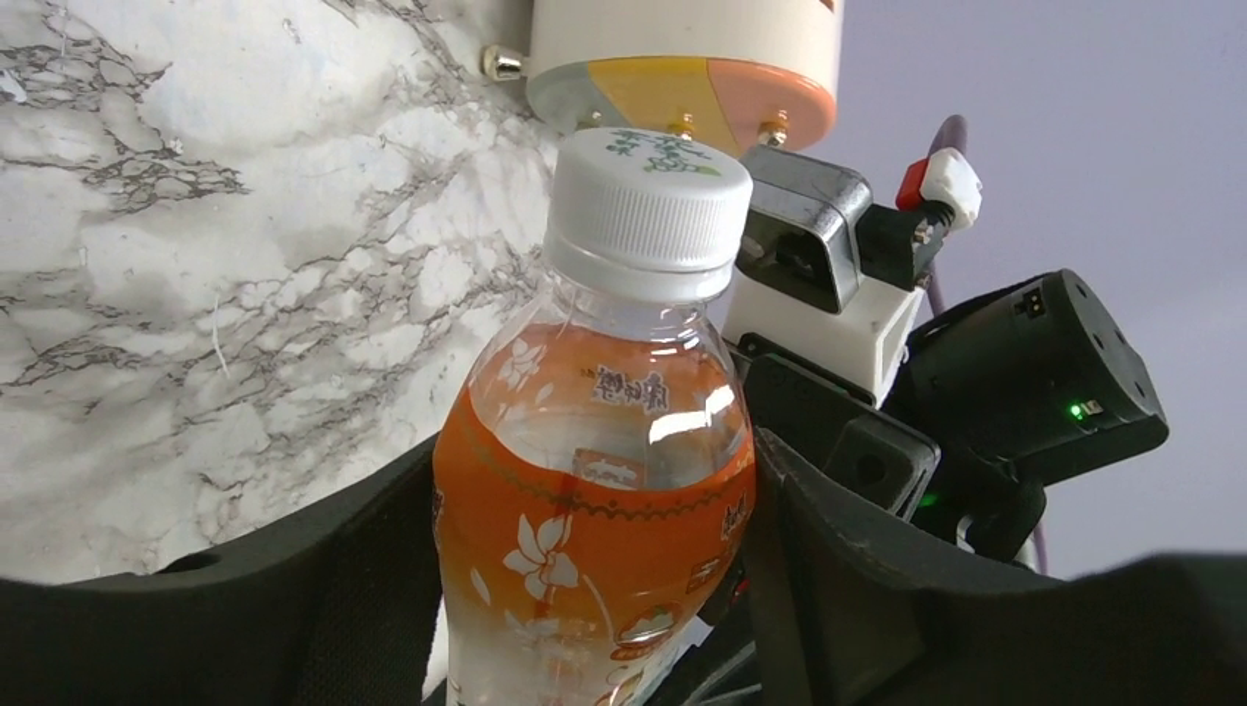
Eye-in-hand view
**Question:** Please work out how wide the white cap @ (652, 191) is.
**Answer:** ~3 centimeters.

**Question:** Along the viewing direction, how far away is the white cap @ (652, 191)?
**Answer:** ~9 centimeters.

